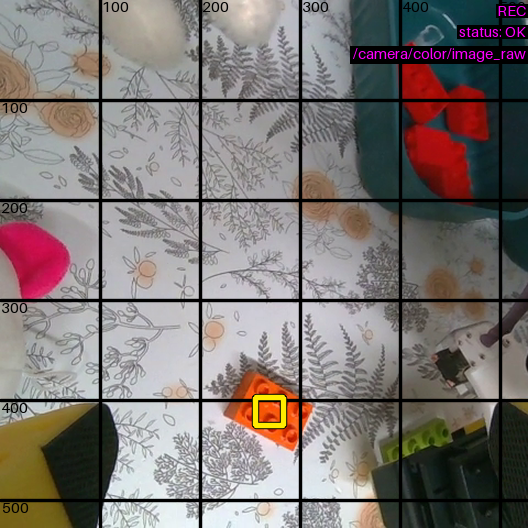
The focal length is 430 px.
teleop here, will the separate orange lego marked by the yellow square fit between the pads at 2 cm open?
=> nope
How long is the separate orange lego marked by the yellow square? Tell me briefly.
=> It measures roughly 5.1 cm.
